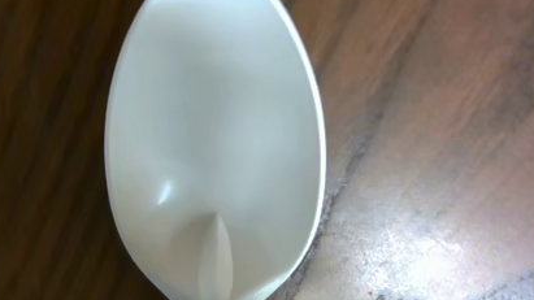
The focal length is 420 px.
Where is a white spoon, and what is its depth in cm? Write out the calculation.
Location: (216, 125)
Edges: (105, 162), (324, 162)
Apparent span = 324 - 105 = 219 px
Actual span ≈ 4.1 cm
Depth = focal length · actual span / apparent span = 420 · 4.1 / 219 = 7.9 cm
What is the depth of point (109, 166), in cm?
7.9
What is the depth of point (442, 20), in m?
0.07
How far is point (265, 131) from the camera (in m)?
0.08
